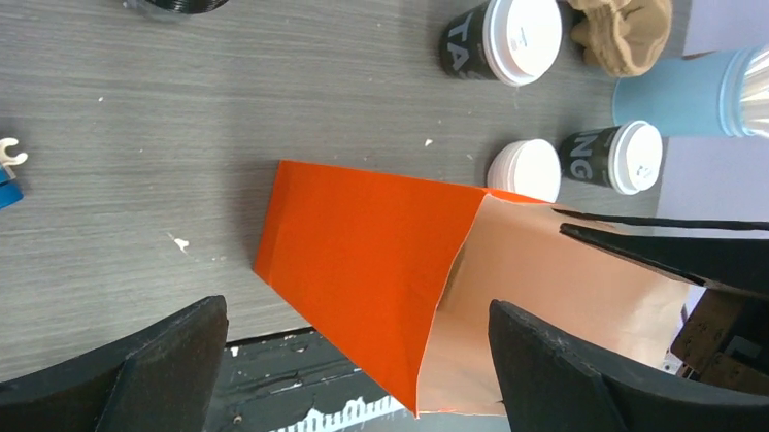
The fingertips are eleven inches off the table.
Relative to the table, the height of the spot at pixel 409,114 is zero inches.
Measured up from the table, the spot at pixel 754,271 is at fourteen inches.
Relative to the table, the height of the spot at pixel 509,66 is four inches.
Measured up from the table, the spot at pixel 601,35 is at two inches.
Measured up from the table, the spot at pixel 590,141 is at two inches.
